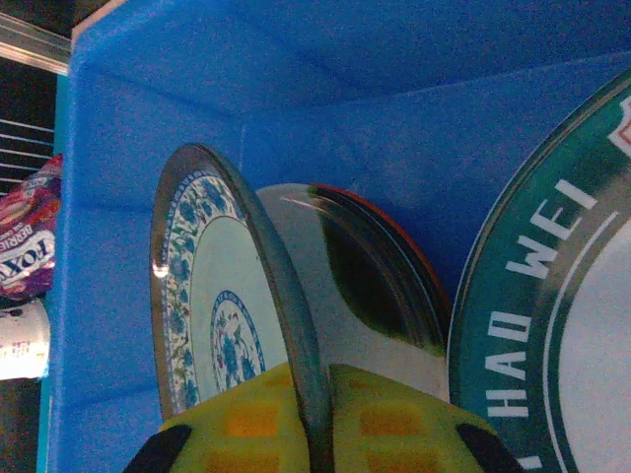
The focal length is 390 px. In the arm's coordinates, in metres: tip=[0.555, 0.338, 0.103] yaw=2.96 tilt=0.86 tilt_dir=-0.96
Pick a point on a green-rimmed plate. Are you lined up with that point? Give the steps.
Green-rimmed plate: at (552, 296)
Where the gripper would land if lowered straight down: (408, 354)
Gap right in the picture ≈ 0.041 m
Gap up in the picture ≈ 0.020 m
Picture right, in the arm's axes = (cos(yaw), sin(yaw)) = (cos(2.96), sin(2.96)) = (-0.984, 0.181)
Picture up, in the arm's axes = (-sin(yaw), cos(yaw)) = (-0.181, -0.984)
Move = gap right × picture right + gap up × picture up = 0.041 × (-0.984, 0.181) + 0.020 × (-0.181, -0.984) = (-0.044, -0.012) m
Goal = tip + move = (0.555, 0.338) + (-0.044, -0.012) = (0.511, 0.326) m
Distance to move = √((-0.044)² + (-0.012)²) = 0.046 m
Lined up (within 0.02 m)? 0.046 ≥ 0.02, so no
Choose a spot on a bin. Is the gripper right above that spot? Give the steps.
Bin: at (147, 147)
Where the gripper would land if lowered straight down: (408, 354)
Gap right in the picture ≈ -0.124 m
Gap up in the picture ≈ 0.091 m
Picture right, in the arm's axes = (cos(yaw), sin(yaw)) = (cos(2.96), sin(2.96)) = (-0.984, 0.181)
Picture up, in the arm's axes = (-sin(yaw), cos(yaw)) = (-0.181, -0.984)
Move = gap right × picture right + gap up × picture up = -0.124 × (-0.984, 0.181) + 0.091 × (-0.181, -0.984) = (0.106, -0.112) m
Goal = tip + move = (0.555, 0.338) + (0.106, -0.112) = (0.661, 0.226) m
Distance to move = √(0.106² + (-0.112)²) = 0.154 m
Lined up (within 0.02 m)? 0.154 ≥ 0.02, so no
